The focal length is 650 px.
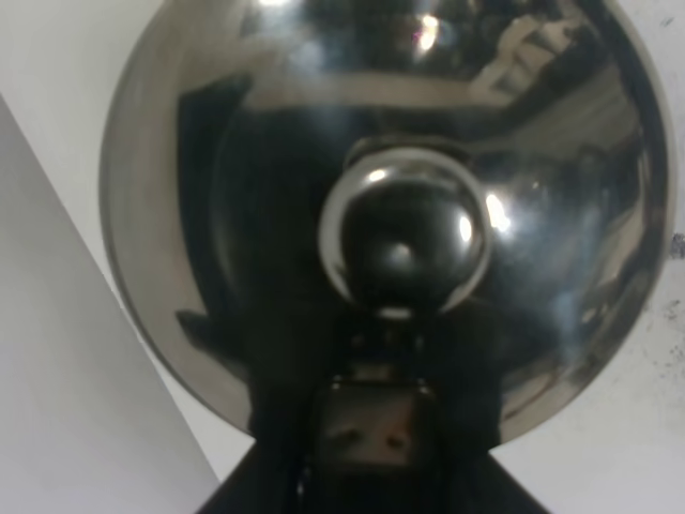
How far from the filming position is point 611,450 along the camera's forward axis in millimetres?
257

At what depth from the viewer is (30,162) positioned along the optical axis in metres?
0.33

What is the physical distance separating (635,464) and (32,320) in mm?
324

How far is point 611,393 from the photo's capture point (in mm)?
242

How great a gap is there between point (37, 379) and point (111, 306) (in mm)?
59

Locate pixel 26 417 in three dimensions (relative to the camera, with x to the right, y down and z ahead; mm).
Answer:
(-181, 87, 368)

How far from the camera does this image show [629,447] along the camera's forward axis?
0.25m

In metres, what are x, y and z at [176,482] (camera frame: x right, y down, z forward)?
(-0.110, 0.141, 0.420)

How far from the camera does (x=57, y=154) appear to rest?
0.32m

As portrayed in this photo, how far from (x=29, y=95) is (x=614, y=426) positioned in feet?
0.95

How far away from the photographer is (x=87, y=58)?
271 mm

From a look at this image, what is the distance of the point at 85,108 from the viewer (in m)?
0.29

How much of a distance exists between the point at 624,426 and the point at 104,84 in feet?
0.82

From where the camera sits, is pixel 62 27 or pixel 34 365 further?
pixel 34 365

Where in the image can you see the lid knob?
[408, 241]

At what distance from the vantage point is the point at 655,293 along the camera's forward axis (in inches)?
8.34

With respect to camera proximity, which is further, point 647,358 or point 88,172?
point 88,172

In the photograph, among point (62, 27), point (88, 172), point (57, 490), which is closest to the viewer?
point (62, 27)
